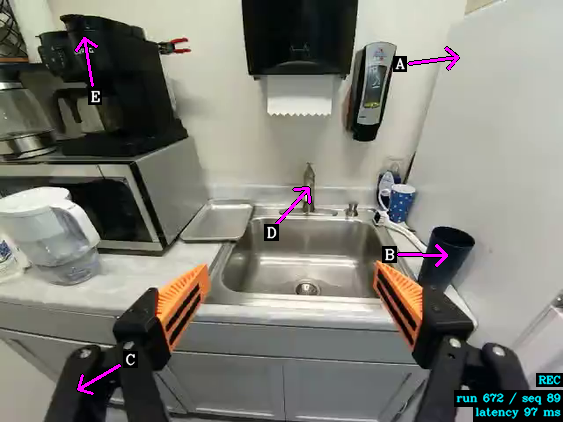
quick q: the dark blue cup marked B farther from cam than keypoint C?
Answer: Yes
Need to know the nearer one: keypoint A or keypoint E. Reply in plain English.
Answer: In the depth comparison of keypoint A and keypoint E, the closer one is keypoint E.
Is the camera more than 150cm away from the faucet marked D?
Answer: No
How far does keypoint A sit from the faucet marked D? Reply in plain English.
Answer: Taking depth into account, the faucet marked D and keypoint A are 60.9cm apart.
